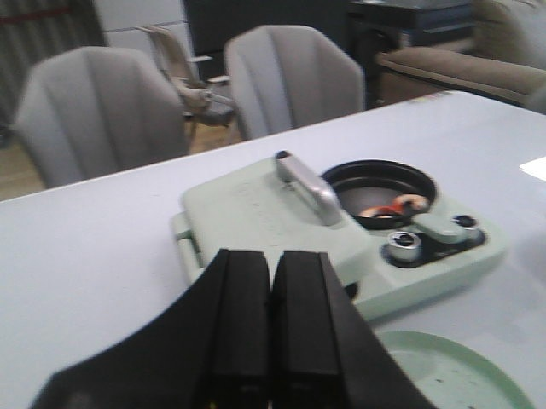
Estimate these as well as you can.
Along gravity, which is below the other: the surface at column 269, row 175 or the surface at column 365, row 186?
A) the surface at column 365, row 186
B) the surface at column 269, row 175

A

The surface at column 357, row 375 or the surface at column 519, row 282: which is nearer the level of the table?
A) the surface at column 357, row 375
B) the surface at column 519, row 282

B

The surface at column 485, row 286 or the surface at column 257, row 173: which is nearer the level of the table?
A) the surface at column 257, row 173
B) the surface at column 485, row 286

B

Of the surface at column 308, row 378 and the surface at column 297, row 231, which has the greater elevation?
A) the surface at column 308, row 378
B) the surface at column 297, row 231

A

